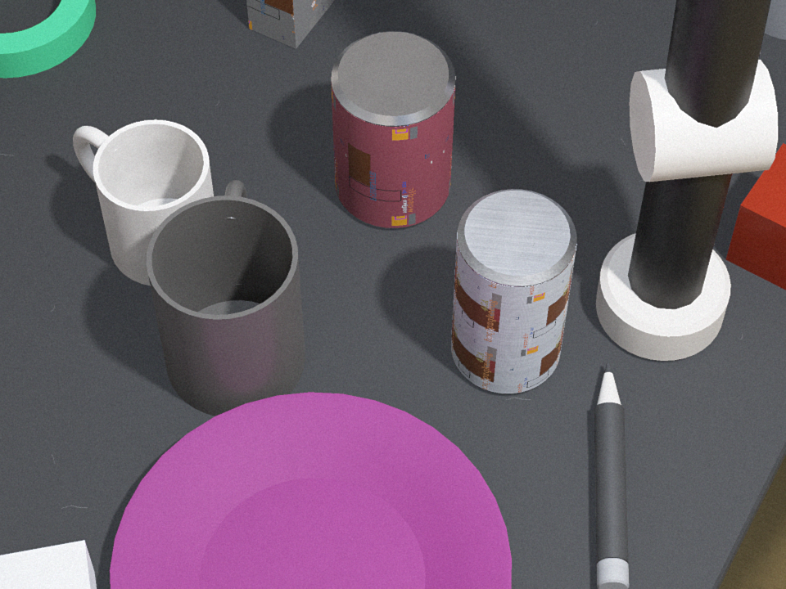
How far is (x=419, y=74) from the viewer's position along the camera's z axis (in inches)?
42.01

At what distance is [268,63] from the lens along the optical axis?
3.993 feet

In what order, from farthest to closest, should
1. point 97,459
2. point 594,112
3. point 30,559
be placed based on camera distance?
point 594,112, point 97,459, point 30,559

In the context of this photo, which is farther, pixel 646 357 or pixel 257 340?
pixel 646 357

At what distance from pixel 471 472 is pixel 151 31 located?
411 millimetres

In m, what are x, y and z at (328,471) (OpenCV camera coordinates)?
(-0.037, 0.102, 1.036)

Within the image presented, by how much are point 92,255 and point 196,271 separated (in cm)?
9.5

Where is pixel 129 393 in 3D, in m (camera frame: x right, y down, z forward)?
(-0.157, 0.059, 1.071)

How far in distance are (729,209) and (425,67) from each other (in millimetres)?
226

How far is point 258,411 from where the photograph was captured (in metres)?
1.042

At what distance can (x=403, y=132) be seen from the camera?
1.056 meters

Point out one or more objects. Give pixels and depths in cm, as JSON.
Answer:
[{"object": "mug", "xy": [222, 278], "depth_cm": 108.3}]

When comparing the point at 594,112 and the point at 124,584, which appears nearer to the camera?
the point at 124,584

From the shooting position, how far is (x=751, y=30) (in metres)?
0.877

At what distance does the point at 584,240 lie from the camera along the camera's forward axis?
1135mm

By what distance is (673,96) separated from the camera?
92.5 cm

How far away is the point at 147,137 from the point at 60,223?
3.62 inches

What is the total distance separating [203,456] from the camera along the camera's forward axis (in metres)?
1.029
